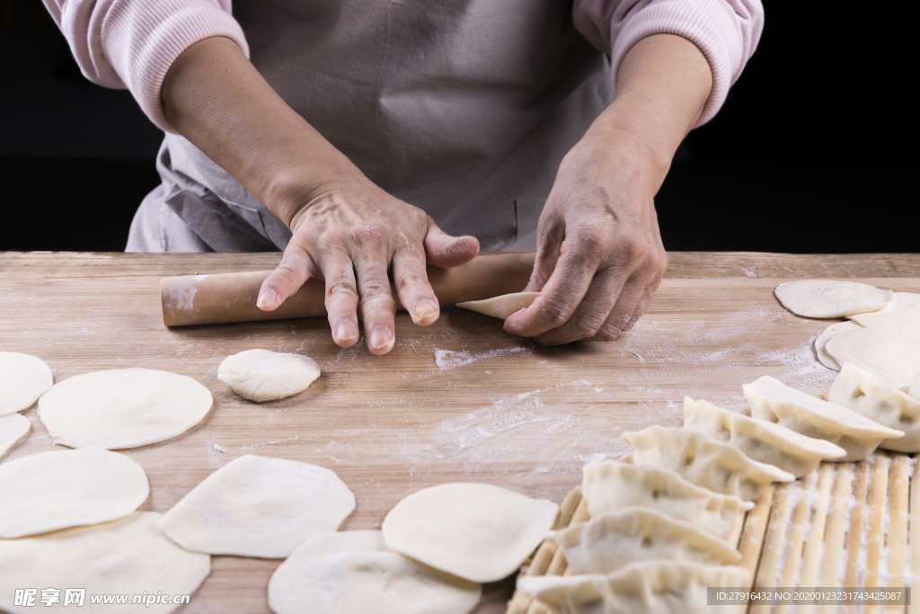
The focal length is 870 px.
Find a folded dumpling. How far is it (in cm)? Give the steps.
Pixel: (639, 542)
Endpoints: (552, 537), (739, 553)
Apparent span = sqrt((739 - 552)^2 + (553 - 537)^2) = 188 px
Physical span: about 7.9 cm
Distance = focal length * physical span / apparent span = 870 * 7.9 / 188 = 36.6 cm
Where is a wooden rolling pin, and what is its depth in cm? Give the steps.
Pixel: (312, 294)
Endpoints: (163, 305), (530, 271)
Apparent span = sqrt((530 - 163)^2 + (305 - 271)^2) = 369 px
Physical span: about 24.7 cm
Distance = focal length * physical span / apparent span = 870 * 24.7 / 369 = 58.2 cm
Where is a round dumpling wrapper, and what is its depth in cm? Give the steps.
Pixel: (123, 409)
Endpoints: (39, 414), (212, 401)
Apparent span = sqrt((212 - 39)^2 + (414 - 401)^2) = 173 px
Physical span: about 9.6 cm
Distance = focal length * physical span / apparent span = 870 * 9.6 / 173 = 48.3 cm
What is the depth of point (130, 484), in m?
0.426
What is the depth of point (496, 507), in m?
0.421
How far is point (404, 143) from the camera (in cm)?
69.3
